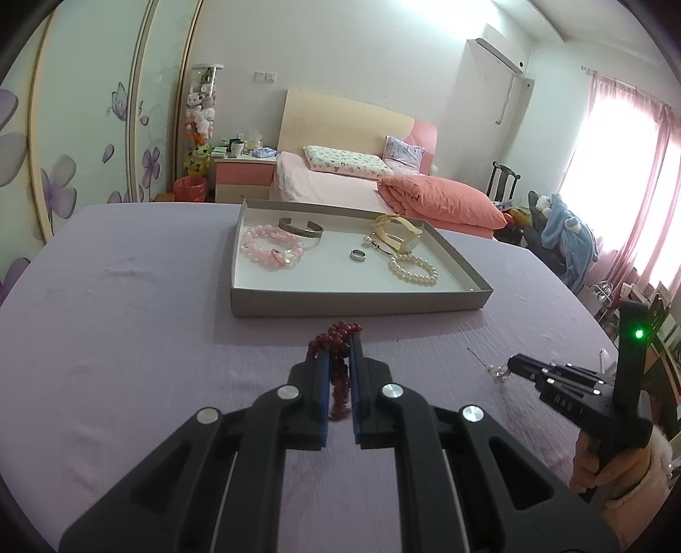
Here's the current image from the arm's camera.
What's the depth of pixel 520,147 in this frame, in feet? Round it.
About 8 ft
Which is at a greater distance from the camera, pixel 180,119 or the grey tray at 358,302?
Pixel 180,119
